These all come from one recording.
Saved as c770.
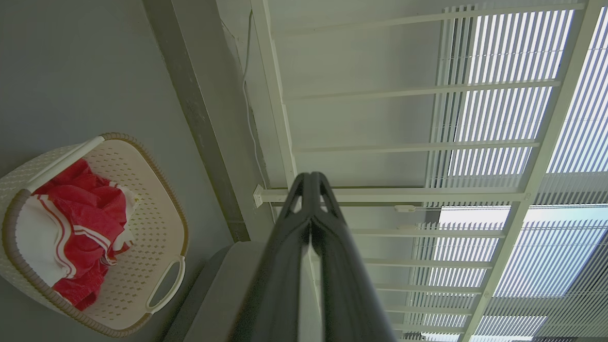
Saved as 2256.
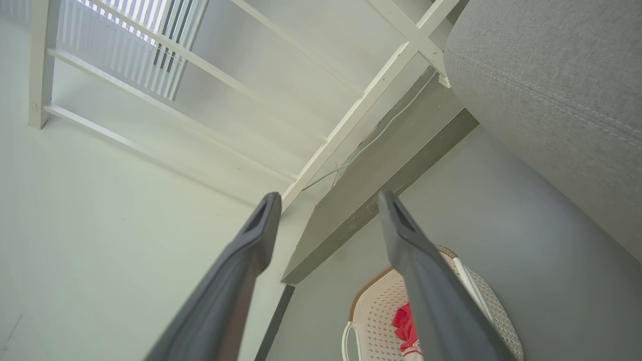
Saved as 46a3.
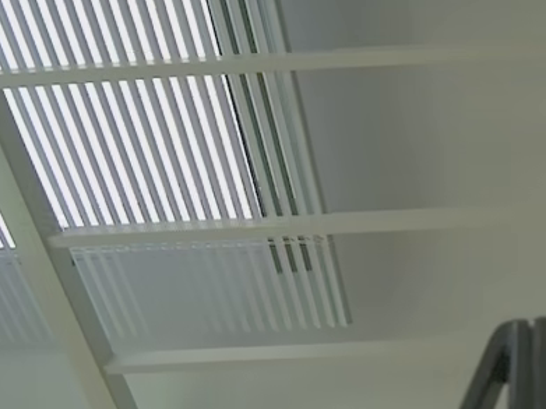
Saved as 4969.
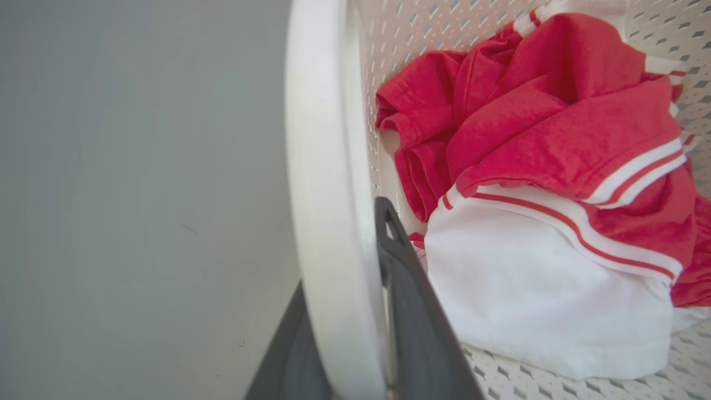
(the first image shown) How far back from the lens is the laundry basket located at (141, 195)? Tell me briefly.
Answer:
The depth of the laundry basket located at (141, 195) is 18.4 in.
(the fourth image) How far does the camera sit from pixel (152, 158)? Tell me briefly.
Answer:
Pixel (152, 158) is at a depth of 8.2 in.
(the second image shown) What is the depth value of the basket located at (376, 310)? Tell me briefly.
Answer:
In camera coordinates, the basket located at (376, 310) has a depth of 21.7 in.
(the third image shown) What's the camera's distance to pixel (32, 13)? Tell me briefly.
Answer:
Pixel (32, 13) sits 35.4 in from the camera.
